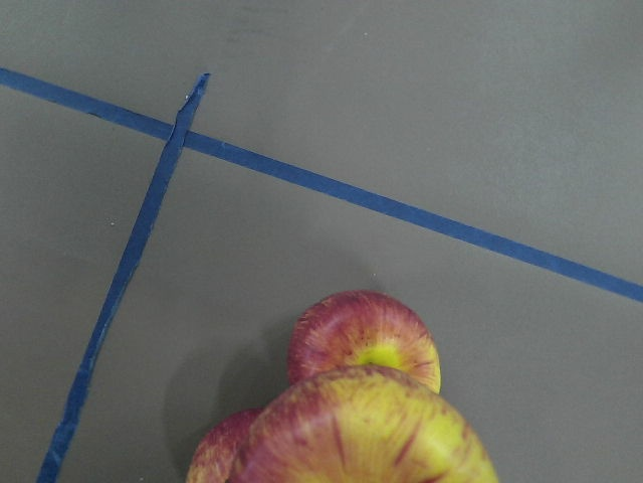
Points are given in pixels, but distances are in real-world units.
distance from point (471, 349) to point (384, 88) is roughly 0.161 meters
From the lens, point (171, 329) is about 0.250 meters away.
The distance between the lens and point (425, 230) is 0.271 meters.
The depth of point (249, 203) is 0.263 meters.
